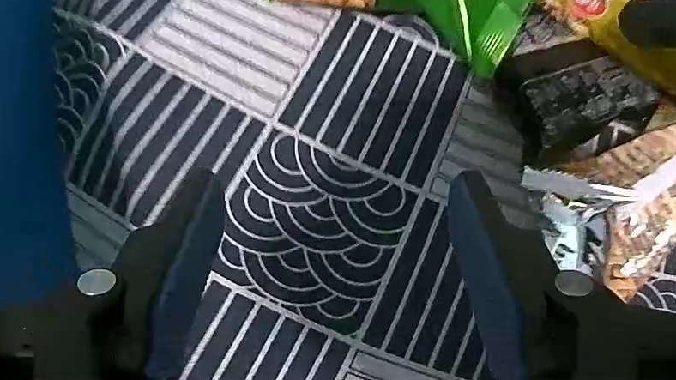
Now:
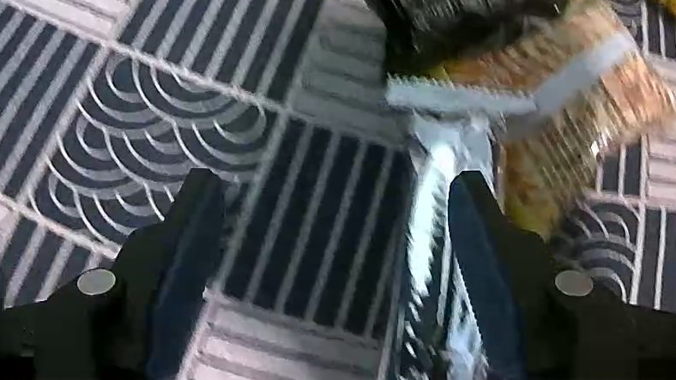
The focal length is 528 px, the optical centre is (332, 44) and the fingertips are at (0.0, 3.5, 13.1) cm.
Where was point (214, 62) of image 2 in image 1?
[364, 147]
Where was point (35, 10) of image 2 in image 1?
[201, 83]
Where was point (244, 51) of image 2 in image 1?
[391, 140]
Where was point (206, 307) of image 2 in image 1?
[348, 351]
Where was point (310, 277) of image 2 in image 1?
[437, 331]
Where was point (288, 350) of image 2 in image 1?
out of view
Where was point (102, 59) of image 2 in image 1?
[266, 136]
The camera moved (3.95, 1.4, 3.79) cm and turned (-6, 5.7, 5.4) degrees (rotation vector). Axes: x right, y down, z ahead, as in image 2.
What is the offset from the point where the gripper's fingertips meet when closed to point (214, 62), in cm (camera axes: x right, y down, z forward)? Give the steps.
In image 1: (364, 147)
Lens distortion: small
With the camera's turn undone = (364, 147) rotated by (6, -5.7, -5.4) degrees = (318, 90)
Parallax in x = 318 - 214 = 104 px
Pixels from centre = 318 - 332 = -14 px
Depth = (focal length × move right - pixels from centre × move ahead) / parallax = (528 × 3.95 - (-14) × 3.79) / 104 = (2085.6 - (-53.06)) / 104 = 2138.66 / 104 = 20.6 cm
Right of the camera = (x - centre x) × depth / focal length = (214 - 332) × 20.6 / 528 = -4.6 cm
Down from the camera = (y - centre y) × depth / focal length = (62 - 44) × 20.6 / 528 = 0.7 cm
From the fingertips = (right, down, depth) - fingertips = (-4.6, 0.7, 20.6) - (0.0, 3.5, 13.1) = (-4.6, -2.8, 7.5) cm
Would closing now pinch that exact spot? no
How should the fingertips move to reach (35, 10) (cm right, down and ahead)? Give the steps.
In image 1: (201, 83)
Lens distortion: too large to triangulate
Depth by eye ≈ 19.1 cm
Right of the camera ≈ -12.1 cm
Down from the camera ≈ -1.4 cm
From the fingertips = (right, down, depth) - fingertips = (-12.1, -1.4, 19.1) - (0.0, 3.5, 13.1) = (-12.1, -4.9, 6.0) cm
Would closing now pinch that exact spot? no
